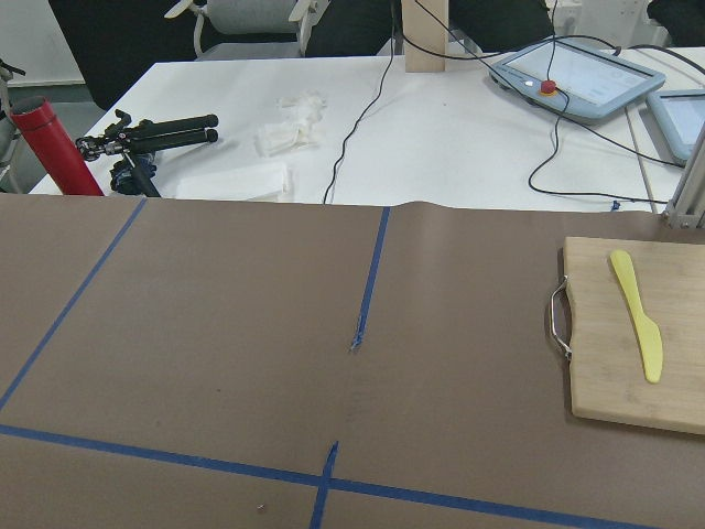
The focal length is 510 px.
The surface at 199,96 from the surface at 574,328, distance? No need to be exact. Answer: 107 cm.
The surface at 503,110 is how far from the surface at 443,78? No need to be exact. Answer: 20 cm.
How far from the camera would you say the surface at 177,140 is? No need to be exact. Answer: 106 cm.
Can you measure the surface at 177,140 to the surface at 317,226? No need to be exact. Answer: 49 cm.
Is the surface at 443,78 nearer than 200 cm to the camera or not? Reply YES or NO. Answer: YES.
